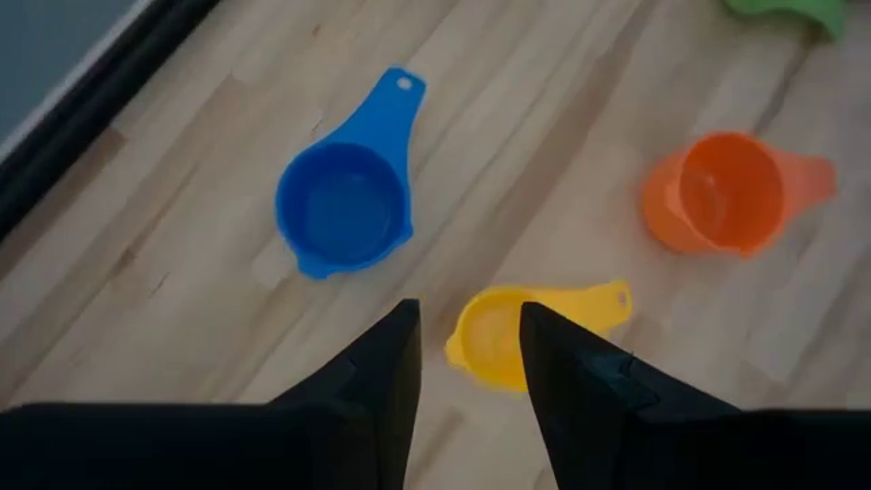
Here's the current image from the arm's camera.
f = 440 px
(1) To avoid a collision with the blue measuring cup, should the gripper sidestep left or right?
Solution: right
(2) Would a leftward move of the gripper carry it toward the handle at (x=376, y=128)?
Solution: yes
